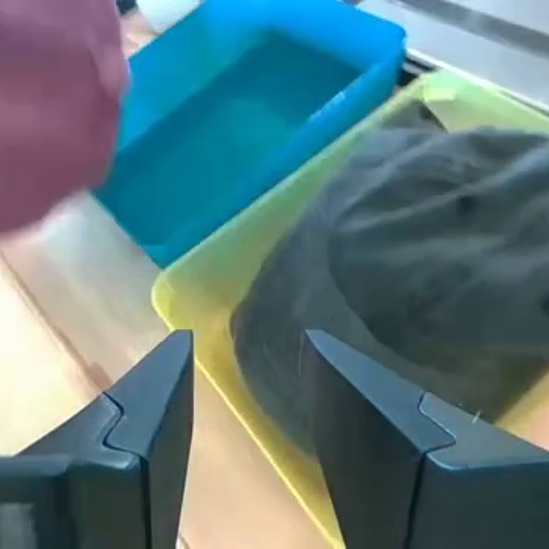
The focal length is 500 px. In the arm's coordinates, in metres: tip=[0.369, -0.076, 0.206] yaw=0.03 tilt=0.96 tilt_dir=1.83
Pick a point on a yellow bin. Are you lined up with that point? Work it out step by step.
Yellow bin: pixel (200, 310)
Going straight down, the gripper lands at: (346, 500)
Gap right in the image ~ -0.077 m
Gap up in the image ~ 0.115 m
Image right, in the arm's axes = (cos(yaw), sin(yaw)) = (cos(0.03), sin(0.03)) = (1.000, 0.030)
Image up, in the arm's axes = (-sin(yaw), cos(yaw)) = (-0.030, 1.000)
Move = gap right * image right + gap up * image up = -0.077 * (1.000, 0.030) + 0.115 * (-0.030, 1.000) = (-0.080, 0.113) m
New position = tip + move = (0.369, -0.076) + (-0.080, 0.113) = (0.289, 0.037) m
Distance to move = sqrt((-0.080)**2 + 0.113**2) = 0.138 m
Lined up (within 0.02 m)? 0.138 >= 0.02, so no
